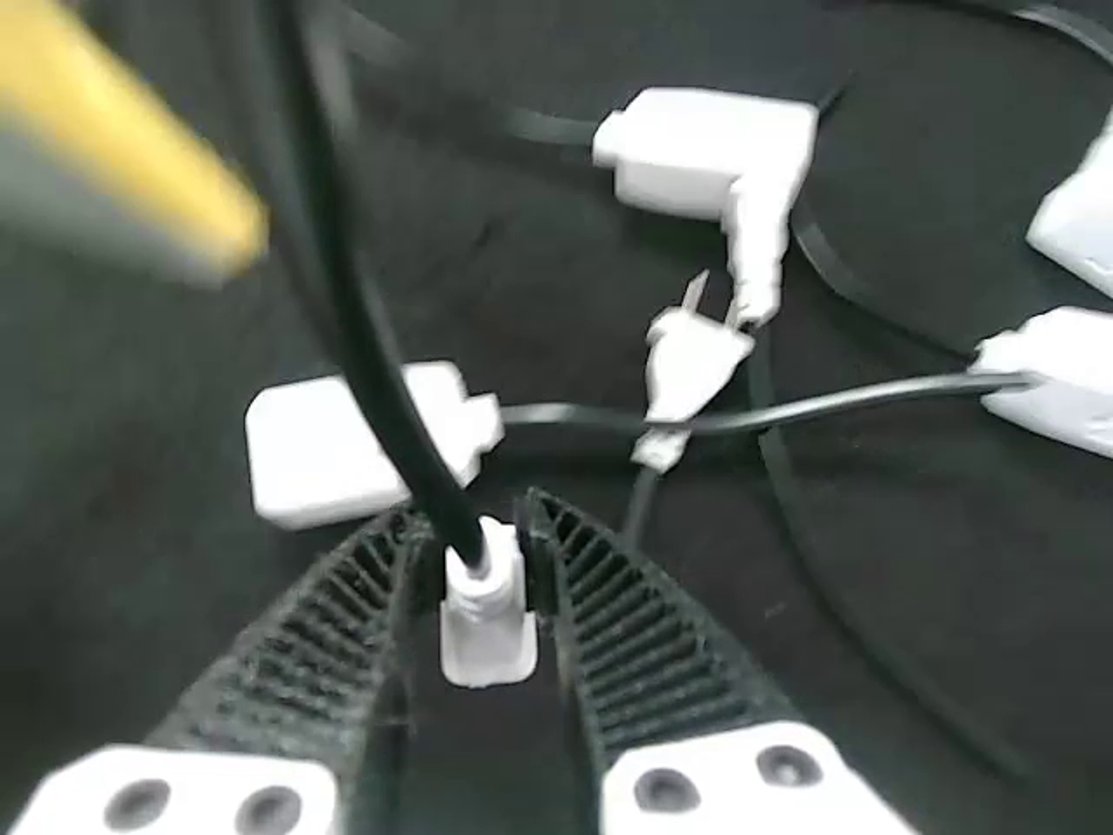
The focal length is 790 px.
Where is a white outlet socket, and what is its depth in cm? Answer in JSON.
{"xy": [339, 456], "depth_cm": 18.3}
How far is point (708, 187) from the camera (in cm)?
21.8
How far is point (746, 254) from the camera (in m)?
0.212
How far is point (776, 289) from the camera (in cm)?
22.5
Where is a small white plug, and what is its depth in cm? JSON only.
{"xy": [482, 613], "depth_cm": 12.2}
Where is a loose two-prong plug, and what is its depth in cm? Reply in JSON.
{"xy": [696, 357], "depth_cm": 20.5}
